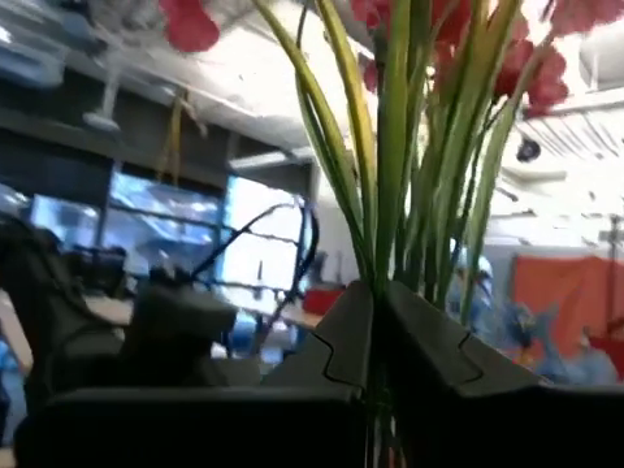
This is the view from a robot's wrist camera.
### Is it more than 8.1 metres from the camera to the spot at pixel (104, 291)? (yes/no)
no

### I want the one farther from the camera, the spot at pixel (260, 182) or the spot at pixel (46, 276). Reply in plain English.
It would be the spot at pixel (260, 182).

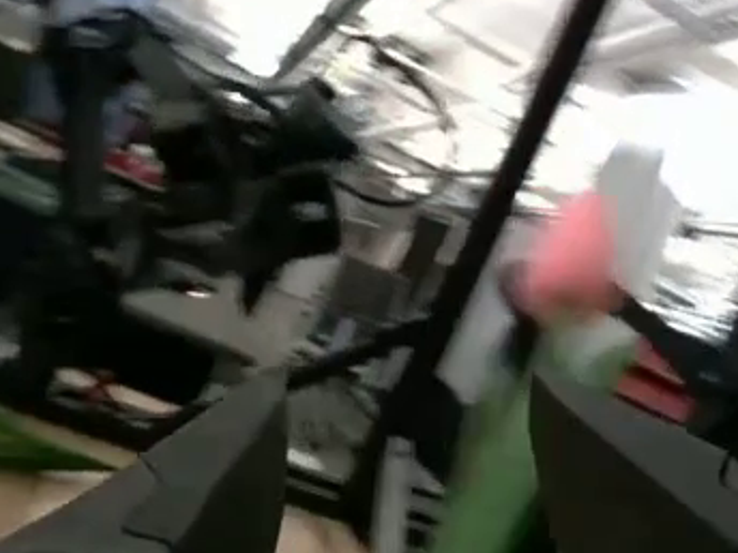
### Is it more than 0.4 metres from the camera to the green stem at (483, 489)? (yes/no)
no

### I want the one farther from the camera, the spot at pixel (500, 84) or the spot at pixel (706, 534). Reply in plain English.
It would be the spot at pixel (500, 84).

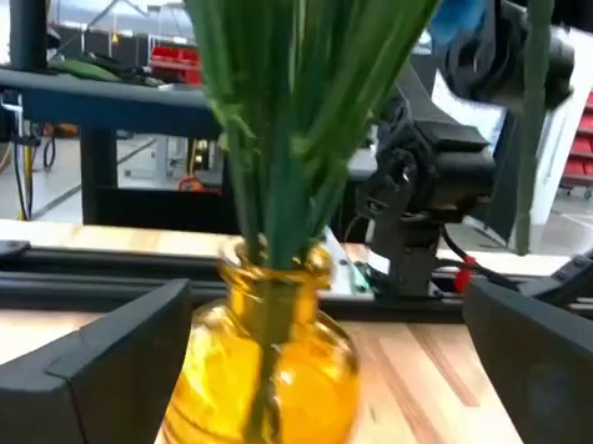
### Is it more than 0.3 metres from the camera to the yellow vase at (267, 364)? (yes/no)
no

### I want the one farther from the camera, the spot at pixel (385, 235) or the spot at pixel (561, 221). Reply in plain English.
It would be the spot at pixel (561, 221).

